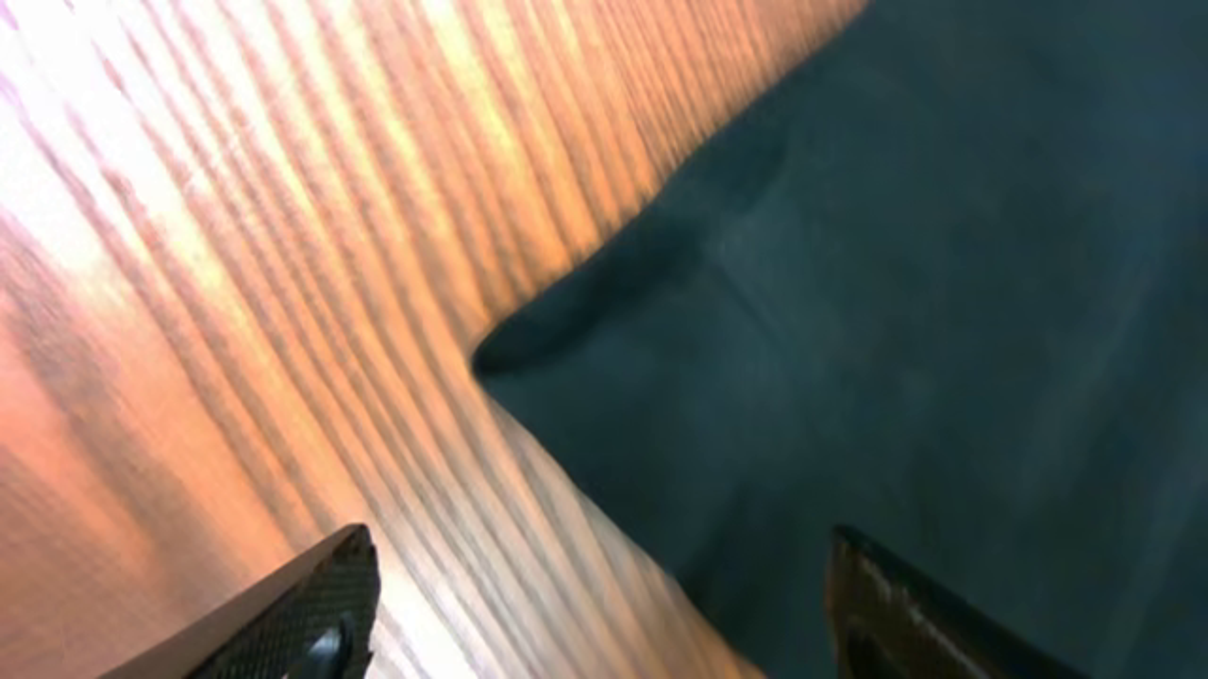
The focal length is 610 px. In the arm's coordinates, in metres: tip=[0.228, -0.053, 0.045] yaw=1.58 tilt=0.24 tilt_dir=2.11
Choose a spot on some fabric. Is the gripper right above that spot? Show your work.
Fabric: pixel (874, 342)
Spot straight below the gripper: (553, 401)
Gap right in the image ≈ 0.085 m
Gap up in the image ≈ 0.011 m
Image right, in the arm's axes = (cos(yaw), sin(yaw)) = (cos(1.58), sin(1.58)) = (-0.009, 1.000)
Image up, in the arm's axes = (-sin(yaw), cos(yaw)) = (-1.000, -0.009)
Move = gap right × image right + gap up × image up = 0.085 × (-0.009, 1.000) + 0.011 × (-1.000, -0.009) = (-0.012, 0.085) m
New position = tip + move = (0.228, -0.053) + (-0.012, 0.085) = (0.216, 0.032) m
Distance to move = √((-0.012)² + 0.085²) = 0.086 m
Lined up (within 0.02 m)? 0.086 ≥ 0.02, so no
